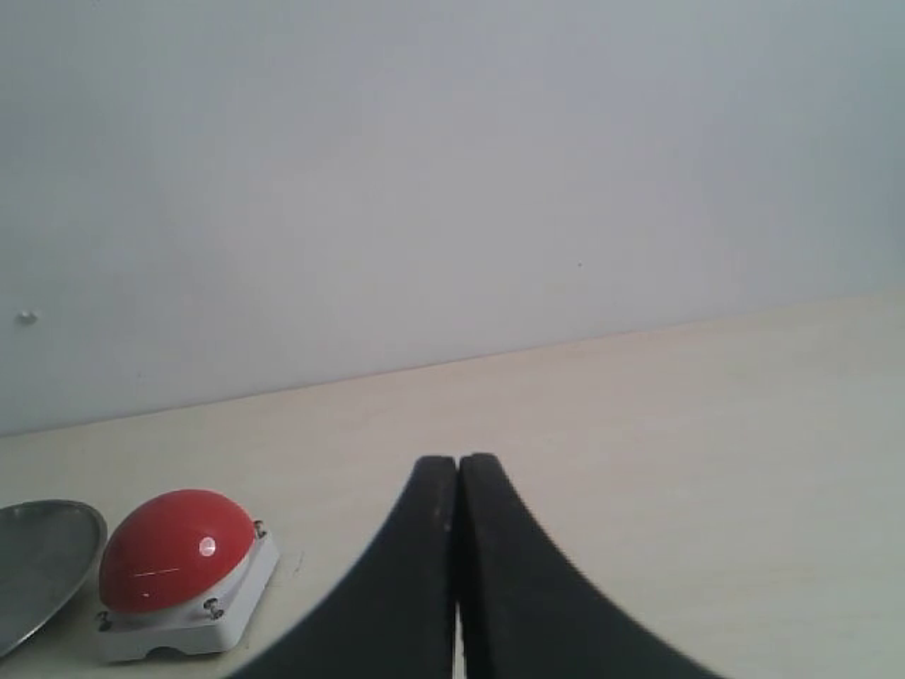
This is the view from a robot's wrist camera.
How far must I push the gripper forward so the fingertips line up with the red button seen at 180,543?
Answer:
I'd say 23.7 centimetres.
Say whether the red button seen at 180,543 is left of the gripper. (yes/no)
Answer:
yes
